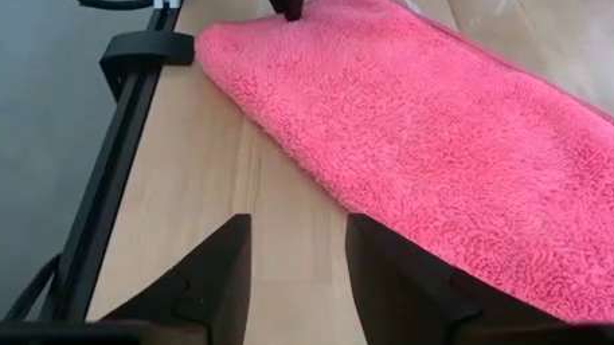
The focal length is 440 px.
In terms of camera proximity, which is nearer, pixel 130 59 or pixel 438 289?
pixel 438 289

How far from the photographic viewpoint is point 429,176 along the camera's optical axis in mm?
228

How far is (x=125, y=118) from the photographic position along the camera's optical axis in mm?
249

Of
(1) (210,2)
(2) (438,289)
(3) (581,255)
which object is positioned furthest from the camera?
(1) (210,2)

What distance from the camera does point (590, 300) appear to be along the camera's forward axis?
0.186 metres

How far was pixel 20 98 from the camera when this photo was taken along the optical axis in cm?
141.4

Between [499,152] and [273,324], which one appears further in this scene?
[499,152]

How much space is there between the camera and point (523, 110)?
0.256m

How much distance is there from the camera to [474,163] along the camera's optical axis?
0.234 m

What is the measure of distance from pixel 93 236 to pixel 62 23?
1.860 metres

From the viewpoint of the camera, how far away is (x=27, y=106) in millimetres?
1392

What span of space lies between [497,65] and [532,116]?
44 millimetres

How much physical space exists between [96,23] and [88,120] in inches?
22.55

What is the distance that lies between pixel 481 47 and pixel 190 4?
0.685 ft

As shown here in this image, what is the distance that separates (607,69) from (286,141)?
0.203 meters

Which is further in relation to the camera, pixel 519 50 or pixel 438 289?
pixel 519 50

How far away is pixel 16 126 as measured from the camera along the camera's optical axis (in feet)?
4.379

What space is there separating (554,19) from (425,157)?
0.164 meters

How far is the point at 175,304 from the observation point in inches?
2.43

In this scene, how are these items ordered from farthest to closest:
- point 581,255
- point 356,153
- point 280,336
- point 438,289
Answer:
1. point 356,153
2. point 581,255
3. point 280,336
4. point 438,289

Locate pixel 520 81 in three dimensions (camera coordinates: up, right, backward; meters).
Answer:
(0.054, 0.125, -0.268)

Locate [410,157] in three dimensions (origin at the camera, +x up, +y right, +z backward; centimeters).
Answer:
(0.8, 5.3, -23.5)

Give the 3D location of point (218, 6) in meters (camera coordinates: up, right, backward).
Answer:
(0.126, -0.067, -0.322)
